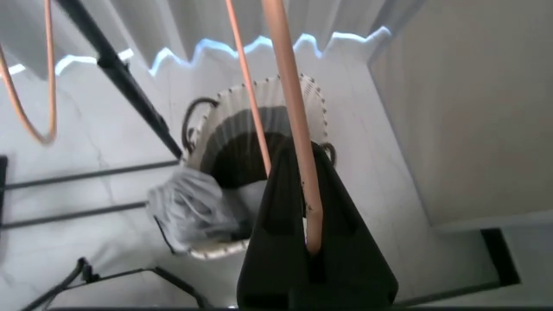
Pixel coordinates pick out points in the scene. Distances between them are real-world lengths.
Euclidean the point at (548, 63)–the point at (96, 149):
145.7 centimeters
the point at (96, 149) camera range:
110.4 centimeters
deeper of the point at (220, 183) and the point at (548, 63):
The point at (220, 183)
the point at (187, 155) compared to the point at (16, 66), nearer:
The point at (187, 155)
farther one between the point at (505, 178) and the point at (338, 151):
The point at (338, 151)
